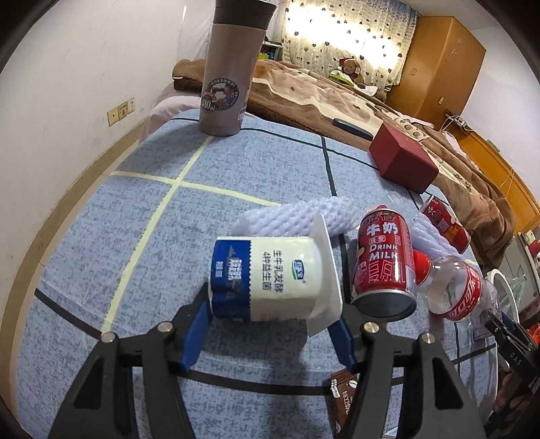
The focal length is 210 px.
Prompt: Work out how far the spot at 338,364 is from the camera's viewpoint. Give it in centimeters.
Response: 11.6 cm from the camera.

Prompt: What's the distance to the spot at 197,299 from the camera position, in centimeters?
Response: About 9.9 cm from the camera.

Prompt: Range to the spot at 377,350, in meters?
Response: Roughly 0.061 m from the viewpoint.

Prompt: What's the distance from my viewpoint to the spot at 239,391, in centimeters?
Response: Somewhere near 9.6 cm.

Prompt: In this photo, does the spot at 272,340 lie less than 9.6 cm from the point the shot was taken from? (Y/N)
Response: N

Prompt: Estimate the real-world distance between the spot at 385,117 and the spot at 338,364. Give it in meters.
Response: 1.227 m or so.

